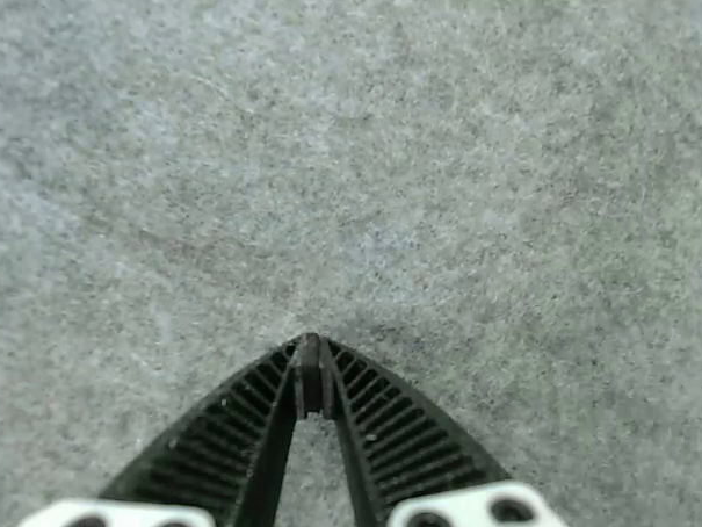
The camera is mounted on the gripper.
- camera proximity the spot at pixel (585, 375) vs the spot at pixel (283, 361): spot at pixel (283, 361)
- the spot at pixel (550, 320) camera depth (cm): 15.1
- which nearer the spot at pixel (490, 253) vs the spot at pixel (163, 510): spot at pixel (163, 510)
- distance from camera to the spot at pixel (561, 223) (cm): 15.3
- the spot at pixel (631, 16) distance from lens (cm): 15.9
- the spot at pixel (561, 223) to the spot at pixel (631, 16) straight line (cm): 6.6
